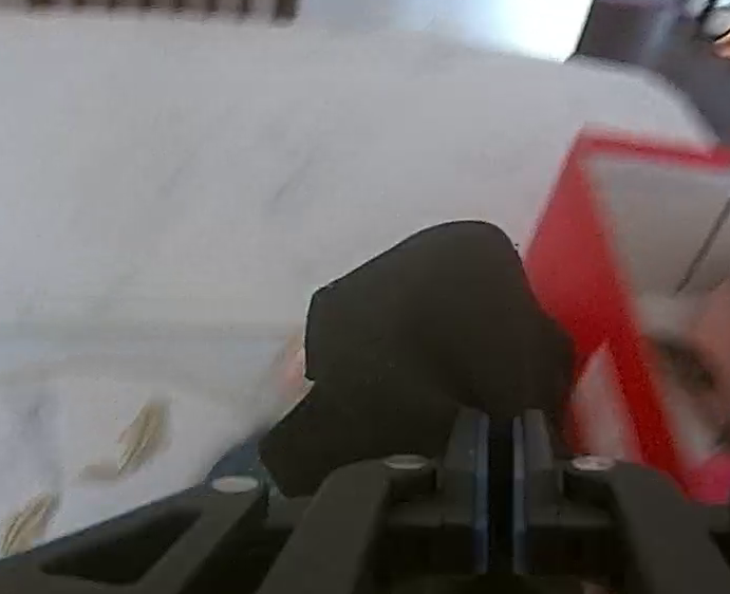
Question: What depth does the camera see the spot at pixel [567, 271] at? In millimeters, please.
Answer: 351mm

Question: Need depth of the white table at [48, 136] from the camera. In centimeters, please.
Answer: 45.9cm

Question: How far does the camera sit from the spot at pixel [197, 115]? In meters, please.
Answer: 0.490m

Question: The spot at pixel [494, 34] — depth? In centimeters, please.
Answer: 137.0cm

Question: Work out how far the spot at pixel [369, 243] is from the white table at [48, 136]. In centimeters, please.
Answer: 21.5cm

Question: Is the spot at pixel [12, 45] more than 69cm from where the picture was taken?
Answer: no

